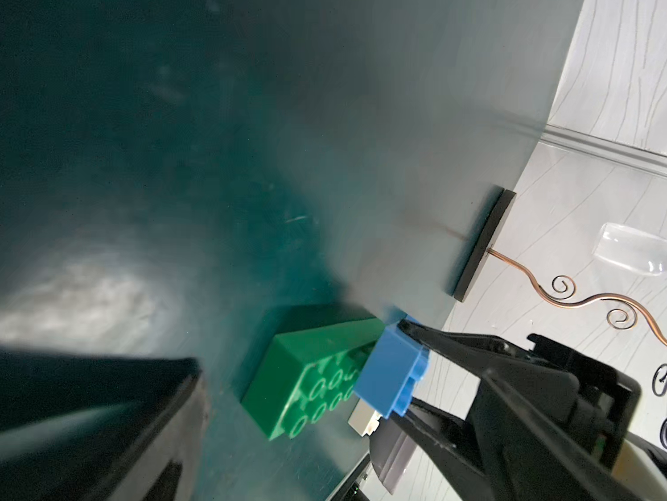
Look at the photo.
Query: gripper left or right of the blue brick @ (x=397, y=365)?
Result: Left
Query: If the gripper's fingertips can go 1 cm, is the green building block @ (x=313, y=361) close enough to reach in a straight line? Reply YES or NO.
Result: NO
